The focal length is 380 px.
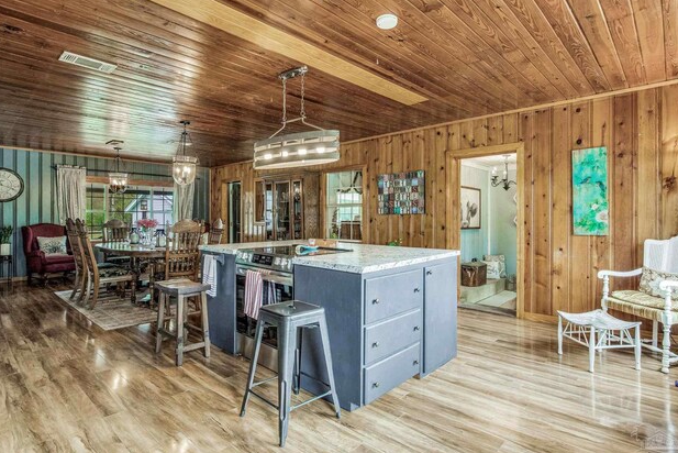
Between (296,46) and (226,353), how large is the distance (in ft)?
8.50

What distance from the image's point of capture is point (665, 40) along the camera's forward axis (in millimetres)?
2767

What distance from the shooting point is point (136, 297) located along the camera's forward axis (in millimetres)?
5542

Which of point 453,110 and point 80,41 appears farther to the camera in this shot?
point 453,110

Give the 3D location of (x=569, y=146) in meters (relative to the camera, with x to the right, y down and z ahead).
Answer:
(2.53, -0.87, 4.18)

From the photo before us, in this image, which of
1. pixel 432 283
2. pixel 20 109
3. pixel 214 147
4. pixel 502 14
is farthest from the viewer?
pixel 214 147

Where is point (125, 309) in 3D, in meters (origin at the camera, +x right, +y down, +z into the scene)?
(-2.71, 1.06, 4.87)

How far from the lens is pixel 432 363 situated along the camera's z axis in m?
2.97

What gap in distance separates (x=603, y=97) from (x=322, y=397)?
403 cm

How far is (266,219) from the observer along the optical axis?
7346 millimetres

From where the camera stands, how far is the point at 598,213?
13.1ft

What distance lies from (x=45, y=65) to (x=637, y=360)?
17.6 feet

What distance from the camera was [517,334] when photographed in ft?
12.9

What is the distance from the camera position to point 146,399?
8.25 ft

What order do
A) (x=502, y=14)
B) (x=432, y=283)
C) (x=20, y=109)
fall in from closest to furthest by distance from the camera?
(x=502, y=14) → (x=432, y=283) → (x=20, y=109)

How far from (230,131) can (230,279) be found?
3.13 meters

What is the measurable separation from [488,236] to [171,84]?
20.9 ft

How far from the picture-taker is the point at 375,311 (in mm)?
2394

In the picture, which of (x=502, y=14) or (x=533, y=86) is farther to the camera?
(x=533, y=86)

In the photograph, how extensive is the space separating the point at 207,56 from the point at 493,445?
3291 mm

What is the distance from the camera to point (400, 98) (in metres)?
4.08

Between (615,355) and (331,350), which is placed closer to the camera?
(331,350)

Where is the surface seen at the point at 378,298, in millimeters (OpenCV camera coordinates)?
(250, 455, 2412)
